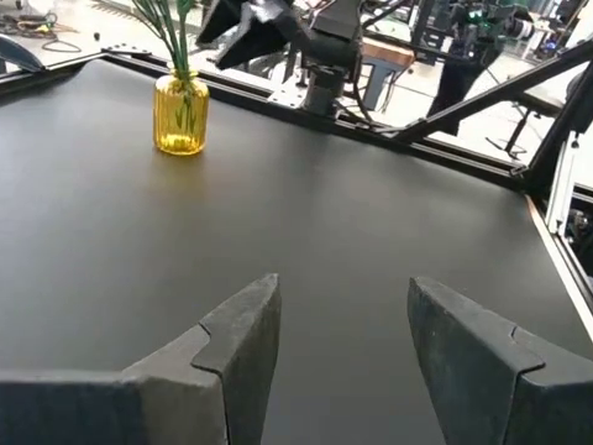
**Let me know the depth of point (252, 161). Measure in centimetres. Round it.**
51 cm.

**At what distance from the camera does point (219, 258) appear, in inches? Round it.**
14 in.

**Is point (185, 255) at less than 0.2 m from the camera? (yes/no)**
No.

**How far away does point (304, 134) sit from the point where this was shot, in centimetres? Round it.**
61 cm.

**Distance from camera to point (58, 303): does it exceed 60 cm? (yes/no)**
No.

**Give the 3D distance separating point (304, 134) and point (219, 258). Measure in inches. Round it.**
12 in.

